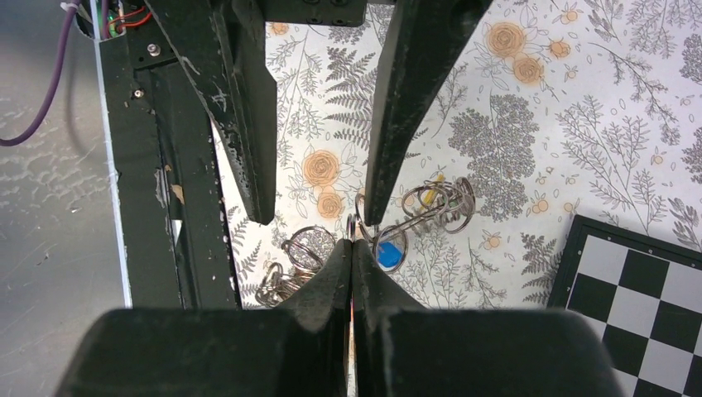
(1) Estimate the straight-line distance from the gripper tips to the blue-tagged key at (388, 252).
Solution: About 8.8 in.
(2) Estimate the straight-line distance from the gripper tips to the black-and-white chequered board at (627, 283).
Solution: About 12.0 in.
